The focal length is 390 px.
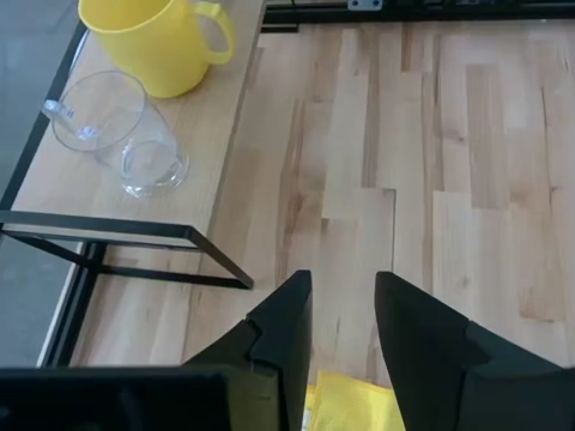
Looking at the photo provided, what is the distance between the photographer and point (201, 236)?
0.312 meters

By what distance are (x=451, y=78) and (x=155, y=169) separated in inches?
16.14

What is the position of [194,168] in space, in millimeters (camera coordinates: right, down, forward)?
(-83, -43, 356)

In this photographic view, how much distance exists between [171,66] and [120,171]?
0.343 ft

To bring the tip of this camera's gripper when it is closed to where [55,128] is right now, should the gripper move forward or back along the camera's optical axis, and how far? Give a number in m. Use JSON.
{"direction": "forward", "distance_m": 0.188}

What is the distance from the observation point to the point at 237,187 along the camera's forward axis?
51.2cm

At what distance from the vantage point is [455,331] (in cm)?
6.8

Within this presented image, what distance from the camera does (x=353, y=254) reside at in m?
0.450

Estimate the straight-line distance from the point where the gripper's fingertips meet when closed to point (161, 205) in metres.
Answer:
0.272

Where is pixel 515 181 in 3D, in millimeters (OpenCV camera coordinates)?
(272, -41, 446)

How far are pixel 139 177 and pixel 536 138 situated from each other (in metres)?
0.455

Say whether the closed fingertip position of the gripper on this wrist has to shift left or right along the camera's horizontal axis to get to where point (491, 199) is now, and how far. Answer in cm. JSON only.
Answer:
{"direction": "right", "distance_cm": 22.5}

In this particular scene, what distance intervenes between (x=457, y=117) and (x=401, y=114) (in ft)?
0.231

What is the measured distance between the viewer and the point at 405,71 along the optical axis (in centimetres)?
53.3

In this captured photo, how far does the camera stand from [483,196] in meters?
0.447

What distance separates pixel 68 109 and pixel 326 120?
314mm

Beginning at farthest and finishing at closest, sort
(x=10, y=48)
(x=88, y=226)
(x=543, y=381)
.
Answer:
(x=10, y=48)
(x=88, y=226)
(x=543, y=381)

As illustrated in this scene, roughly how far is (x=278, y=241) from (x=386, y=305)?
38.4 cm

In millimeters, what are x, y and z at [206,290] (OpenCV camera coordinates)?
(-96, 89, 468)

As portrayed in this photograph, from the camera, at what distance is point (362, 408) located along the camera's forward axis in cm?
37.6

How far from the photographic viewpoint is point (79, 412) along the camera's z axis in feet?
0.120

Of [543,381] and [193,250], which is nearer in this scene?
[543,381]

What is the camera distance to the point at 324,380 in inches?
15.31

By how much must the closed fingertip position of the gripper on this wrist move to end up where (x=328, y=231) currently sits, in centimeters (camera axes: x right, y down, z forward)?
(3.4, -0.1, 35.8)

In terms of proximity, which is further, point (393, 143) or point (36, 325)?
point (36, 325)

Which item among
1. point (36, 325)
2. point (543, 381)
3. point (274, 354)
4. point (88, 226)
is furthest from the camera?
point (36, 325)

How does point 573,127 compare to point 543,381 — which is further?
point 573,127
